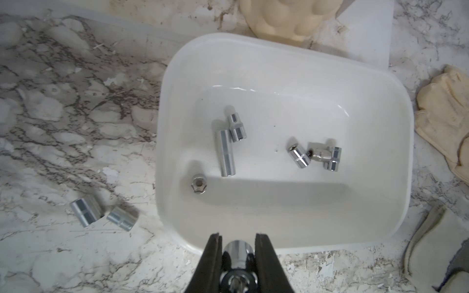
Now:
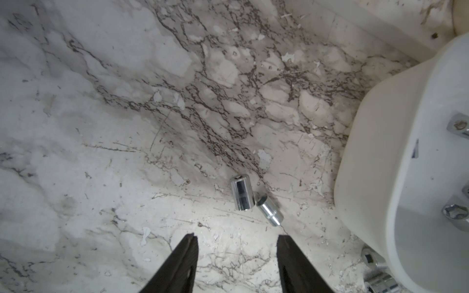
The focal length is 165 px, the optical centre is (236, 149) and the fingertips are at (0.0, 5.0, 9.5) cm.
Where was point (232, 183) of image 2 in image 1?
[71, 204]
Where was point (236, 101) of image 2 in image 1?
[67, 131]
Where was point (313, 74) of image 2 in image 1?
[140, 90]
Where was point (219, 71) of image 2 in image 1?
[42, 109]
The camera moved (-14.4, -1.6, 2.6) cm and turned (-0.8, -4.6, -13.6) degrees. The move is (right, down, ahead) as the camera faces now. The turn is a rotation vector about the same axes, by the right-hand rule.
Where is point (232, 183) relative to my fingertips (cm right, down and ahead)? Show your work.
Same point in image 1: (71, 204)
Lens distortion: small
Corrected for the turn = (71, 204) rotated by (0.8, 4.6, 13.6) degrees = (89, 162)
Disparity in x = 89 - 232 = -143 px
Pixels from centre = 89 - 236 = -147 px
Depth = (focal length * move right - pixels from centre * move ahead) / disparity = (165 * (-14.4) - (-147) * 2.6) / (-143) = (-2376 - (-382.2)) / (-143) = -1993.8 / (-143) = 13.9 cm
Right of the camera ~ -0.3 cm
Down from the camera ~ 2.7 cm
Offset = (right, down, depth) - fingertips = (-0.3, 2.7, 13.9) - (0.0, 5.0, 9.5) = (-0.3, -2.3, 4.4) cm
Would the fingertips close on that exact spot? no
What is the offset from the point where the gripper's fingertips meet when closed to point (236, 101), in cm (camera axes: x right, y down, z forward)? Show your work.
Same point in image 1: (67, 131)
Lens distortion: small
Corrected for the turn = (67, 131) rotated by (0.8, 4.6, 13.6) degrees = (100, 95)
Disparity in x = 100 - 236 = -136 px
Pixels from centre = 100 - 236 = -136 px
Depth = (focal length * move right - pixels from centre * move ahead) / disparity = (165 * (-14.4) - (-136) * 2.6) / (-136) = (-2376 - (-353.6)) / (-136) = -2022.4 / (-136) = 14.9 cm
Right of the camera ~ 0.0 cm
Down from the camera ~ -4.1 cm
Offset = (right, down, depth) - fingertips = (0.0, -4.1, 14.9) - (0.0, 5.0, 9.5) = (0.0, -9.1, 5.4) cm
Would the fingertips close on that exact spot? no
